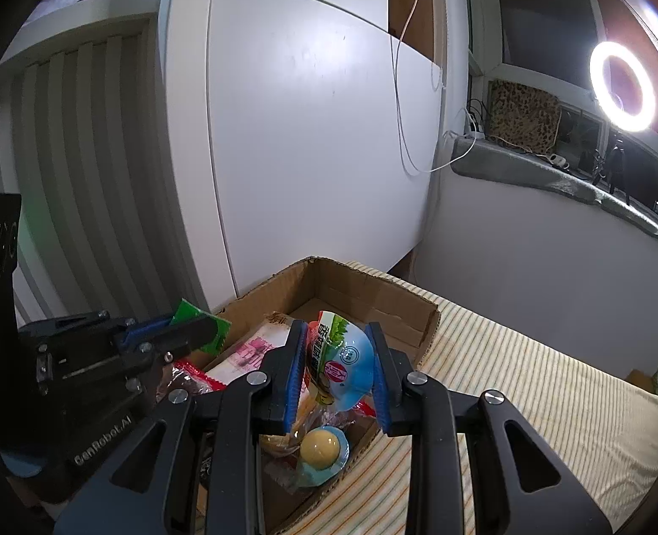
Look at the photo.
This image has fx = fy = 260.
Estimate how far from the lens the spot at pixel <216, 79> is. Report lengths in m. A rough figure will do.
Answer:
0.16 metres
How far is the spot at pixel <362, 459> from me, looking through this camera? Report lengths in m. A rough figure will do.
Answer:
0.17 metres
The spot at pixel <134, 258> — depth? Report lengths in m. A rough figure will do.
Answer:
0.27 metres
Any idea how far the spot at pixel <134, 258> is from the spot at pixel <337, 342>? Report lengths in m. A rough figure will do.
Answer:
0.32 metres
